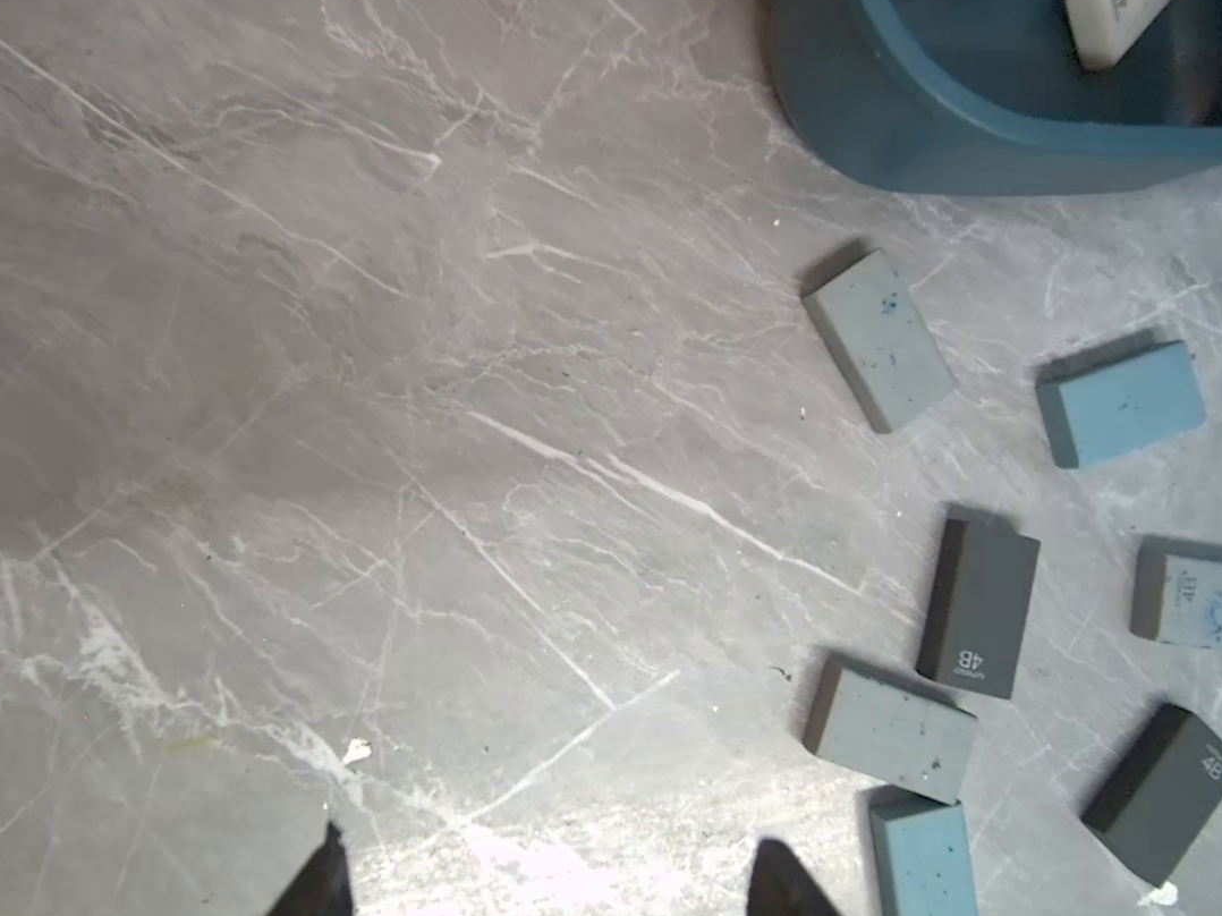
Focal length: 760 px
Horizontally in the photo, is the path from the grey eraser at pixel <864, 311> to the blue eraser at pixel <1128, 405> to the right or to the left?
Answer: right
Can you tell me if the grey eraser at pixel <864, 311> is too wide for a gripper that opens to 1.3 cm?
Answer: yep
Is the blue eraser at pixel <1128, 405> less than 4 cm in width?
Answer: yep
